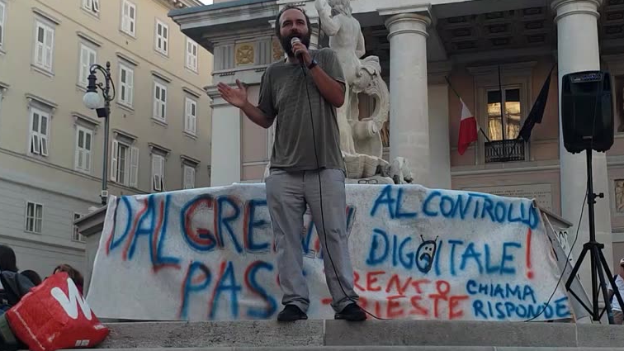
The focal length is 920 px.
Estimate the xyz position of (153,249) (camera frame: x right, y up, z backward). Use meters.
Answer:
(-1.23, -0.58, -7.16)

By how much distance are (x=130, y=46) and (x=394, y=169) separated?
33464mm

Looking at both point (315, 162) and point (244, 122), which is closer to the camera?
point (315, 162)

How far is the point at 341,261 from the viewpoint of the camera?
227 inches

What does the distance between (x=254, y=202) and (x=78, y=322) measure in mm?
1679

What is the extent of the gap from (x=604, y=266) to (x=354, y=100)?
10.5 ft

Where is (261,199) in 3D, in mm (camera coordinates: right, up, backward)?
(-391, -186, -7096)

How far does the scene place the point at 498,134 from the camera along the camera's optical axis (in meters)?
29.1

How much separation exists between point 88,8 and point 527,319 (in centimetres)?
3409

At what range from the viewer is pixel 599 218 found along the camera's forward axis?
75.2ft

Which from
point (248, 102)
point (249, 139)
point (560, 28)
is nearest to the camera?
point (248, 102)

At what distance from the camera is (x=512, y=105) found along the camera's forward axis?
29249 mm

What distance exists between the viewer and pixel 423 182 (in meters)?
24.2

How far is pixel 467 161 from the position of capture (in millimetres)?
29225

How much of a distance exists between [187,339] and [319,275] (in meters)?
1.27

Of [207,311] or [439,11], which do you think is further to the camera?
[439,11]

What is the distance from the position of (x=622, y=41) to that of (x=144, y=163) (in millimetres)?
21650

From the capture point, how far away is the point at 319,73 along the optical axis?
565 cm

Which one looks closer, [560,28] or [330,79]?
[330,79]

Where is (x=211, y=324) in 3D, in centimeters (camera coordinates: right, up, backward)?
(-66, -98, -607)

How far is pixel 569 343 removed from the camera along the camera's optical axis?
6.33 meters

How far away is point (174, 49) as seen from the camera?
44.7 meters

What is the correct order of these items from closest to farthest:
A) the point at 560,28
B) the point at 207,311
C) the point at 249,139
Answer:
the point at 207,311, the point at 560,28, the point at 249,139
